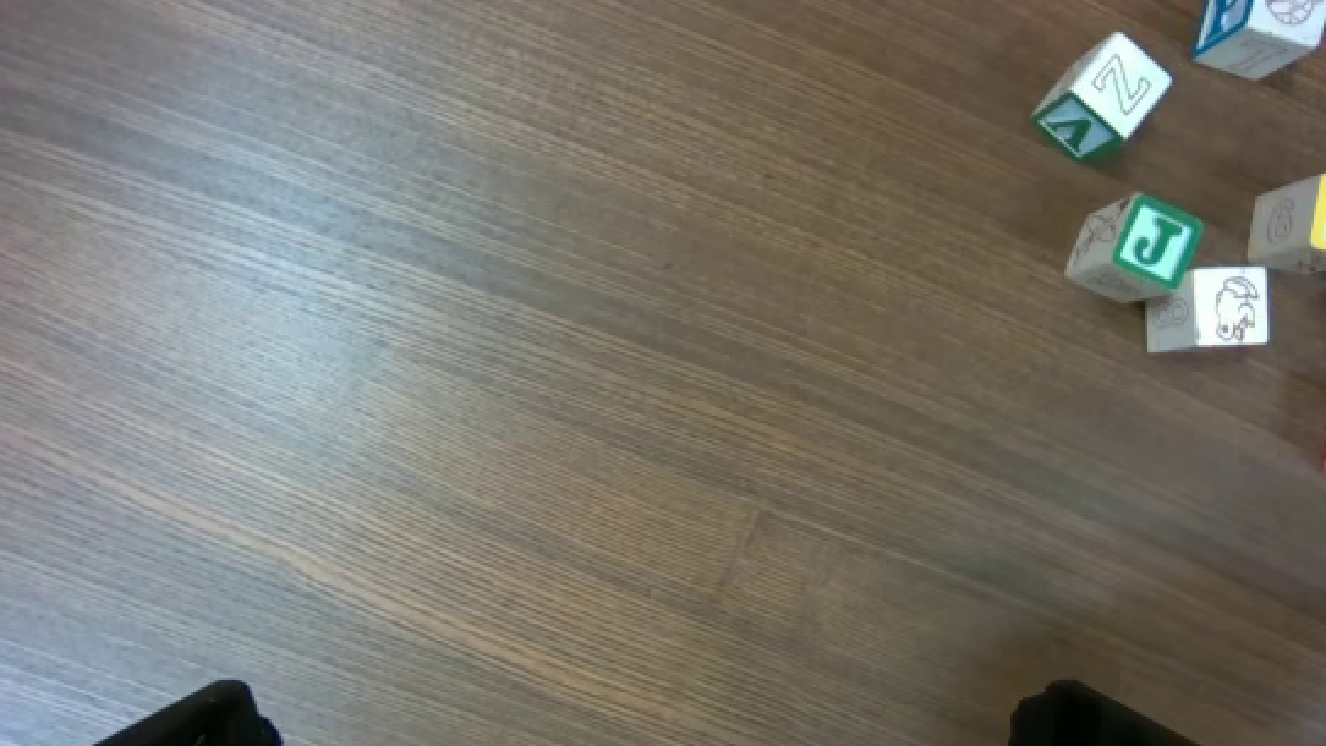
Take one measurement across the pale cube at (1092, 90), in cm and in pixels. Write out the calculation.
Actual span ≈ 3.4 cm
Edge pixels: (1069, 70), (1135, 128)
Span in the image = √((1135 − 1069)² + (128 − 70)²) = 88 px
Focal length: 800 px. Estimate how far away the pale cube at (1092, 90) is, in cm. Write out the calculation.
Depth = focal length × actual span / span in the image = 800 × 3.4 / 88 = 30.9 cm
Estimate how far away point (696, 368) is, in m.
0.32
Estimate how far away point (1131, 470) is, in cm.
33.7
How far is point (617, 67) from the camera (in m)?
0.32
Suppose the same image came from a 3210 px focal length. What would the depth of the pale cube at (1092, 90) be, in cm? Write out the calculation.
Depth = focal length × actual span / span in the image = 3210 × 3.4 / 88 = 124.0 cm
